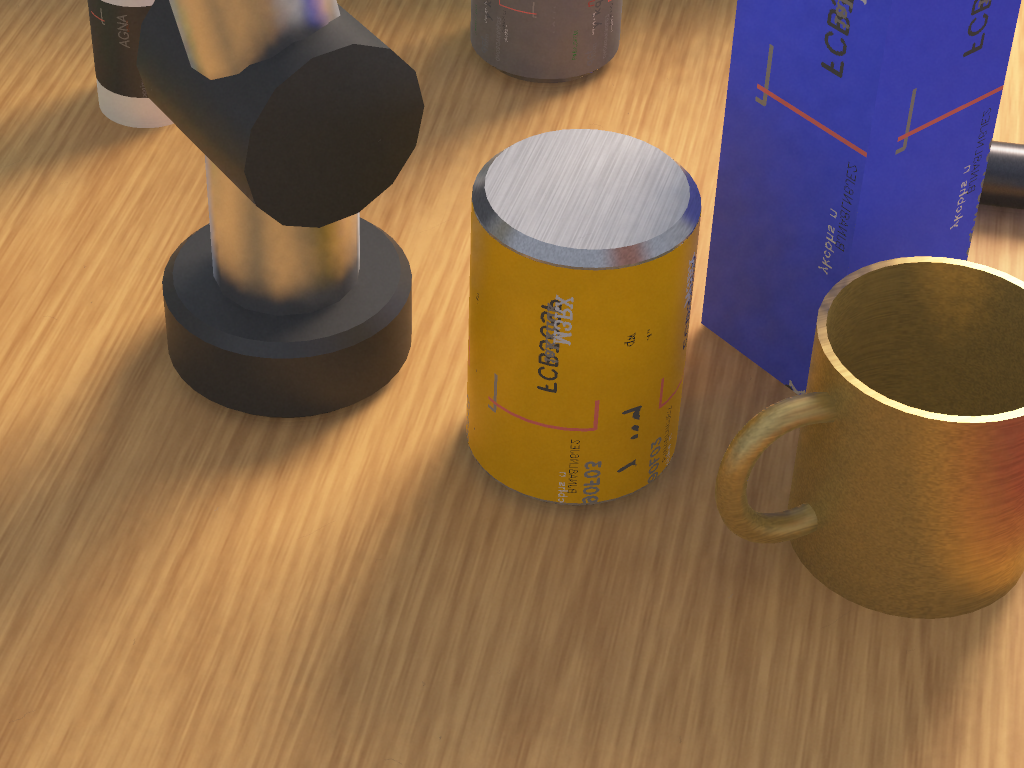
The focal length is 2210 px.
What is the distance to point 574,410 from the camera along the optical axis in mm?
722

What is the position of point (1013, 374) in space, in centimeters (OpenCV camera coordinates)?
(16.7, -0.3, 73.5)

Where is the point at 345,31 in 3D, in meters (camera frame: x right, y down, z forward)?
(-0.053, -0.113, 0.709)

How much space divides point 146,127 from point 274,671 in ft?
1.010

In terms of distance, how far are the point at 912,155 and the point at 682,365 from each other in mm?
104

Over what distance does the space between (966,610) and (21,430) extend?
0.330m

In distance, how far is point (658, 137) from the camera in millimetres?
925

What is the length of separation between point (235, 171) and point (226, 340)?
0.075 meters

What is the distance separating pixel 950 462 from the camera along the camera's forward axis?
2.217ft

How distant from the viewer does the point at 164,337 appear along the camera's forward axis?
0.817m

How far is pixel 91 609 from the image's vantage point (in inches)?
28.06

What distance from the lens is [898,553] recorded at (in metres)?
0.704

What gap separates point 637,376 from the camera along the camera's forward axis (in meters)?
0.719

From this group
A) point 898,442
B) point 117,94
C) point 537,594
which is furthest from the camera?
point 117,94

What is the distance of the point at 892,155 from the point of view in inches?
28.79

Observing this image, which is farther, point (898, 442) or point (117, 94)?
point (117, 94)
